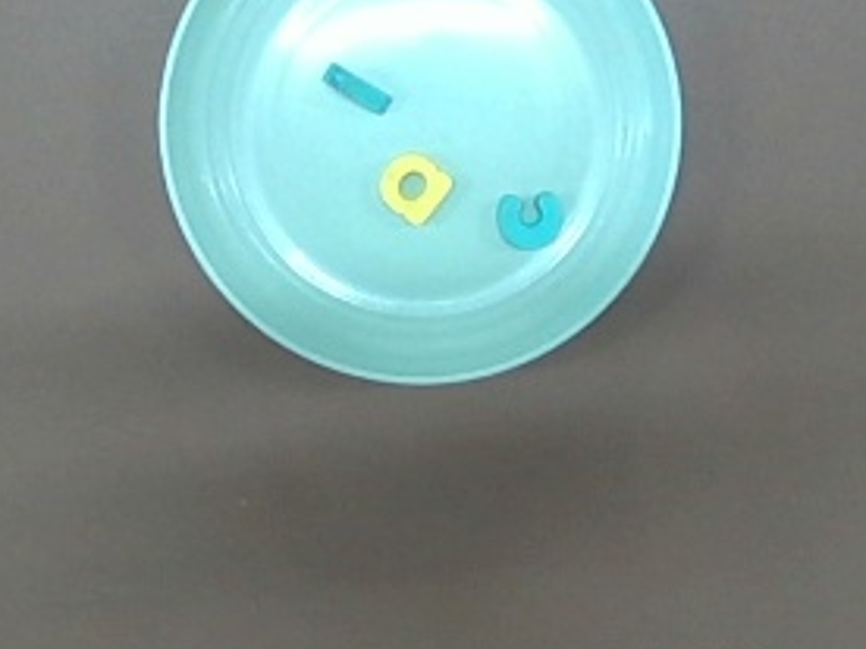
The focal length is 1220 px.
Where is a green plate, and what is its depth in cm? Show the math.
Location: (428, 10)
Edges: (161, 122), (679, 122)
Span in the image = 679 - 161 = 518 px
Real span ≈ 19.6 cm
Distance from the camera = focal length * real span / span in the image = 1220 * 19.6 / 518 = 46.2 cm
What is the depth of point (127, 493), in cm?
50.3
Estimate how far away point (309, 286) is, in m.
0.480
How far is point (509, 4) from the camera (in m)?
0.474
